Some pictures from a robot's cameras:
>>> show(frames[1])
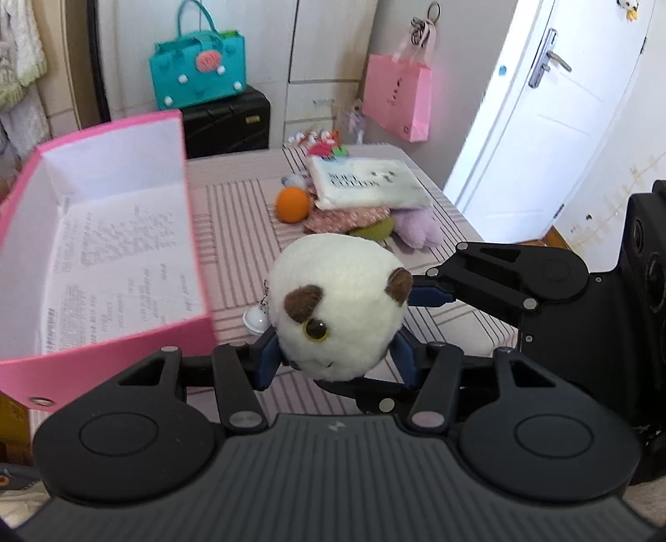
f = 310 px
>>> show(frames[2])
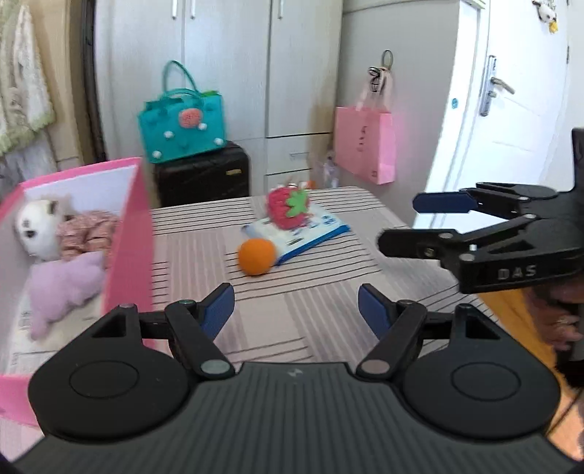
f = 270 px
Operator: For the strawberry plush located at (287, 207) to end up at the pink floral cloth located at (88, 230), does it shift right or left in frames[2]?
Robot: left
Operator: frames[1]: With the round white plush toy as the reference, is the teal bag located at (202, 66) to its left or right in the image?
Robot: left
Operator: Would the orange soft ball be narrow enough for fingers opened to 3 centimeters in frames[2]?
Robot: nope
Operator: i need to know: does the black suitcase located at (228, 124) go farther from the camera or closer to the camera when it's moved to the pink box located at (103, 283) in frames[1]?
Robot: closer
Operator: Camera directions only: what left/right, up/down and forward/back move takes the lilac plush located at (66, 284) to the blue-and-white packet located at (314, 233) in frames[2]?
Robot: 24.3 centimeters right, 4.6 centimeters up, 16.8 centimeters forward
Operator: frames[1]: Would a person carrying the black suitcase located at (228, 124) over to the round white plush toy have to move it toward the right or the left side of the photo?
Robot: right
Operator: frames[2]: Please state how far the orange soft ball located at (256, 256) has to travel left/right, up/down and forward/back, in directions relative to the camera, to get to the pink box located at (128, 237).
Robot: 10.1 centimeters left, 2.3 centimeters up, 9.0 centimeters back
